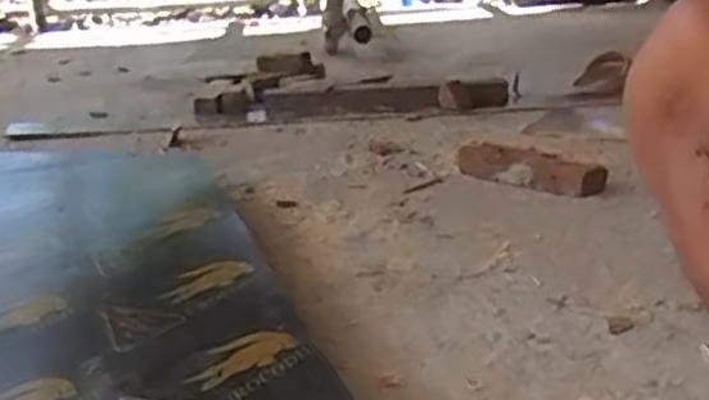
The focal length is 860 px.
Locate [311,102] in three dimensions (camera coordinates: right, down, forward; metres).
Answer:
(-0.089, -0.202, 1.792)

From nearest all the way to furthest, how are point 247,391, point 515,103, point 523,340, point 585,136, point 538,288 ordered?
point 247,391 → point 523,340 → point 538,288 → point 585,136 → point 515,103

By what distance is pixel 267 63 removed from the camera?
1.95 m

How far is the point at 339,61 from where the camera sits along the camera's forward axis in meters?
2.20

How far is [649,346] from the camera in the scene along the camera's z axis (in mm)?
899

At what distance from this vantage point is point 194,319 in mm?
871

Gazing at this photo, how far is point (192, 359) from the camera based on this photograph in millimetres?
788

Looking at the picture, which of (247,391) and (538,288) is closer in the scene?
(247,391)

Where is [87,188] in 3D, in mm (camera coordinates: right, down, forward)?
(-387, -17, 1265)

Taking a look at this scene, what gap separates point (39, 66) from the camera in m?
2.27

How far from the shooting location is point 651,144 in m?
0.54

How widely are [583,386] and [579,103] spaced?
1.00 meters

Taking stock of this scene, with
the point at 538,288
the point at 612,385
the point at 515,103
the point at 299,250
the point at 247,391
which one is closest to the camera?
the point at 247,391

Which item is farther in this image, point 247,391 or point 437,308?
point 437,308

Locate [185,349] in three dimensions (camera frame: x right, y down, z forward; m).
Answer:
(-0.158, 0.140, 0.812)

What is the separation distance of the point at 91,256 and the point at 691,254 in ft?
2.32

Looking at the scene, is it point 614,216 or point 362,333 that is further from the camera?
point 614,216

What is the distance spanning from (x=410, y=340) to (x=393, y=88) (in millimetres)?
962

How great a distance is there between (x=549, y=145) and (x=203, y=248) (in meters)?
0.74

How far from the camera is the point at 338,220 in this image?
48.34 inches

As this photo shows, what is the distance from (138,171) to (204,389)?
717 mm

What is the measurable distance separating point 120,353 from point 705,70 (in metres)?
0.57

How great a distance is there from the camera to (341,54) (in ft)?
7.43
